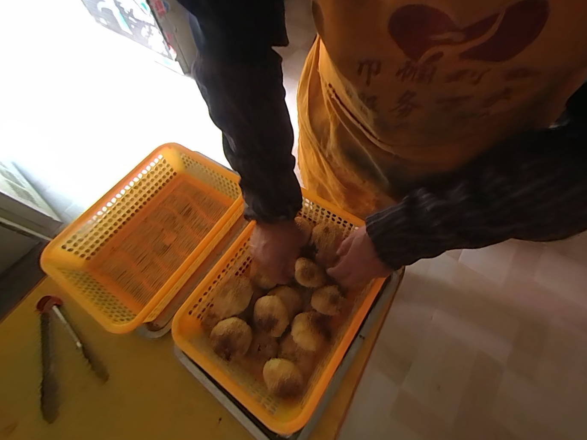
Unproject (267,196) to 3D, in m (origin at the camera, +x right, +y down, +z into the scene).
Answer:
(-0.037, -0.034, 0.378)

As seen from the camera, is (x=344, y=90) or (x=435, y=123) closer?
(x=435, y=123)

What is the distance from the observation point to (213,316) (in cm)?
47.3

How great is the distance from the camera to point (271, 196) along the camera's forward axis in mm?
376

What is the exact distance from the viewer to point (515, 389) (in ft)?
3.61

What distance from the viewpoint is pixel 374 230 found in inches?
14.78

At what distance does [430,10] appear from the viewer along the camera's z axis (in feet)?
0.48

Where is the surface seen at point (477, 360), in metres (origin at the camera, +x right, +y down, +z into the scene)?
(0.726, 0.553, 1.038)

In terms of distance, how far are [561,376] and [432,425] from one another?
0.60 meters

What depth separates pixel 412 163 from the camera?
351mm

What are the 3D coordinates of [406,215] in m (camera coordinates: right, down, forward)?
(0.151, -0.007, 0.351)

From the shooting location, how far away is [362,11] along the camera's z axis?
17.6 centimetres

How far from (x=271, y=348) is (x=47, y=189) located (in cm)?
194.5

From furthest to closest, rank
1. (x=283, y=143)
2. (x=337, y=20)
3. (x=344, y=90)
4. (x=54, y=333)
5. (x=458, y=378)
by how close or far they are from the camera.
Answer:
1. (x=458, y=378)
2. (x=54, y=333)
3. (x=283, y=143)
4. (x=344, y=90)
5. (x=337, y=20)

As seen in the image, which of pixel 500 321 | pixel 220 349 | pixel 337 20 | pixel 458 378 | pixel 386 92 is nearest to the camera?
pixel 337 20

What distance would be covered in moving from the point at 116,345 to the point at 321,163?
54.8 cm

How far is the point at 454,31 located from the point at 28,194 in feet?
6.39

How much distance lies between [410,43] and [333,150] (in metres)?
0.28

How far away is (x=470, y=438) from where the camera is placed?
102.4 centimetres

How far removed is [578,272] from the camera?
1.33 meters

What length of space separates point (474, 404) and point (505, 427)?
0.708ft

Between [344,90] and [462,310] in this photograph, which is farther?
[462,310]

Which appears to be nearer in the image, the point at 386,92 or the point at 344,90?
the point at 386,92
